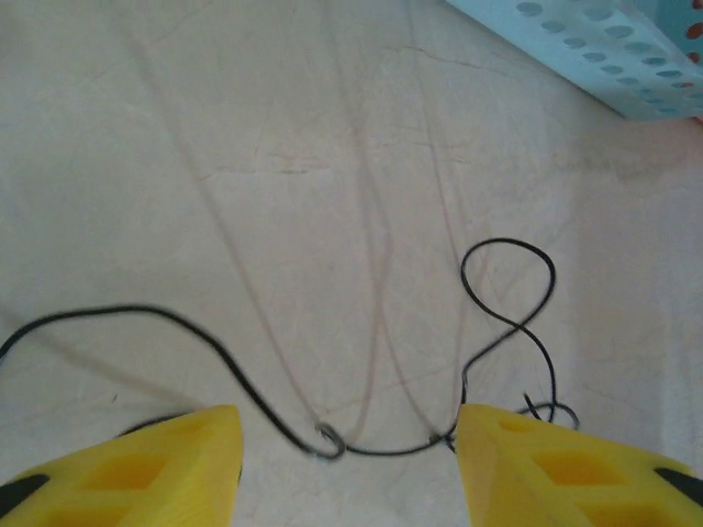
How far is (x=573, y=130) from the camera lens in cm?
20.6

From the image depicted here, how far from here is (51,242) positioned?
3.84 inches

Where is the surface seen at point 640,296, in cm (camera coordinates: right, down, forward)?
(18.5, 2.0, 26.8)

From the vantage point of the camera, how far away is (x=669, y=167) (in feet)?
0.883

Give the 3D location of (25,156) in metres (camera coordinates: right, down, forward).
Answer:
(-0.070, -0.024, 0.093)

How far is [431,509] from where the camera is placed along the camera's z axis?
18.0 cm

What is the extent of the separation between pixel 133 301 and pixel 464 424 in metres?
0.084

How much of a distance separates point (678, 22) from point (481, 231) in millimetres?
167

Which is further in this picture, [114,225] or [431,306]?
[431,306]

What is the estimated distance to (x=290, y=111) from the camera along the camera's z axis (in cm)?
12.6

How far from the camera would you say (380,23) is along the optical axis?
0.139 metres

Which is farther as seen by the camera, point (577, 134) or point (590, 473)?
point (577, 134)

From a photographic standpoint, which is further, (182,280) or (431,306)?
(431,306)

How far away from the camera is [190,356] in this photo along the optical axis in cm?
11.8

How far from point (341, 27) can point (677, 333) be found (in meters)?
0.322

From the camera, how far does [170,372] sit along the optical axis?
0.116 m

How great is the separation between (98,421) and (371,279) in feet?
0.293

